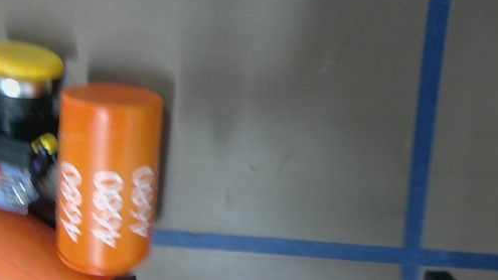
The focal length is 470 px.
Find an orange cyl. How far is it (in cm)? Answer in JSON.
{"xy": [111, 122], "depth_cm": 20.6}
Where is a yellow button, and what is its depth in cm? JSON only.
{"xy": [23, 61], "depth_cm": 21.9}
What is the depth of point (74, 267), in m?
0.222
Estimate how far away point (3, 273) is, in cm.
22.4
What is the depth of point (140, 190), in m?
0.220
